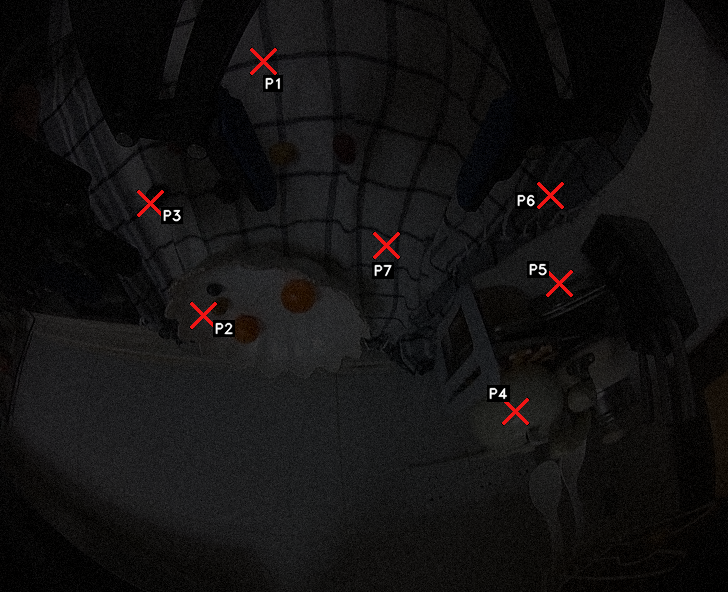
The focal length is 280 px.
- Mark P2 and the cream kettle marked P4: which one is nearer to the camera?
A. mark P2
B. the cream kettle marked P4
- B.
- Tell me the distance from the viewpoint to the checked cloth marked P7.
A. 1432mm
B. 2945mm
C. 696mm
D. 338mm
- D.
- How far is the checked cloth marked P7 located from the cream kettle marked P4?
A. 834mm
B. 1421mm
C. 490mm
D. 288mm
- D.
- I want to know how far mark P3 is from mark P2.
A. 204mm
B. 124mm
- A.
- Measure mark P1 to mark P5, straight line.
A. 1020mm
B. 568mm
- B.
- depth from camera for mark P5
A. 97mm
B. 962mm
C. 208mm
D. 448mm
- D.
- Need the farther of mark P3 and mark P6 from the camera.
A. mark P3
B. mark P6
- B.
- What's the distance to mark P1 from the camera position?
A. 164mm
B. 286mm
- A.
